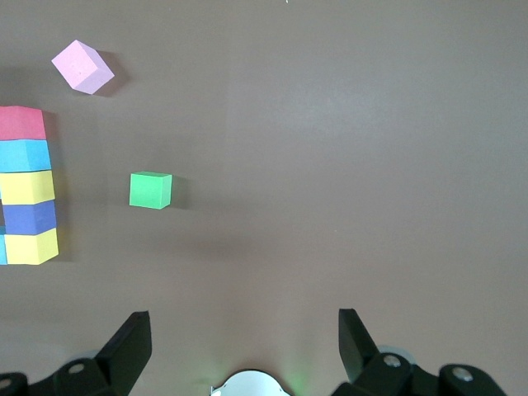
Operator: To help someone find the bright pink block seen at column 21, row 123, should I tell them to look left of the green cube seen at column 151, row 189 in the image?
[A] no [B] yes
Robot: [B] yes
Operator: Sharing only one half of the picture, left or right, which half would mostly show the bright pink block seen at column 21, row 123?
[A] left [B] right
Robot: [A] left
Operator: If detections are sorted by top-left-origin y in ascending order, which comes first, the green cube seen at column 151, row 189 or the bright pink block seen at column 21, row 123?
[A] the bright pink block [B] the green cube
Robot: [A] the bright pink block
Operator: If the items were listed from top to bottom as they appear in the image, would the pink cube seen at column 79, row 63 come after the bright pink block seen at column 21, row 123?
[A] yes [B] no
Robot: [B] no
